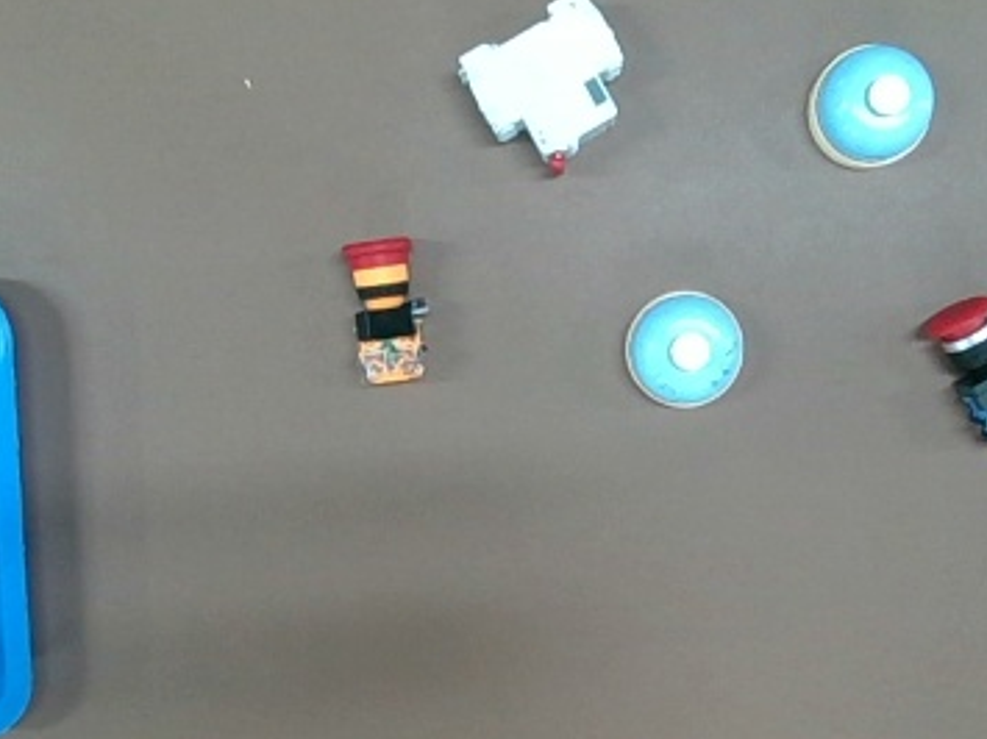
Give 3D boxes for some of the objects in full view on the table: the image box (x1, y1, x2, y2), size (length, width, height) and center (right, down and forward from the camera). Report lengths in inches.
light blue round lid: [809, 44, 934, 169], [2.3, 2.3, 1.4], [7.8, -5.4, 22.2] in
light blue round lid: [626, 292, 742, 408], [2.3, 2.2, 1.5], [4.0, -0.4, 22.8] in

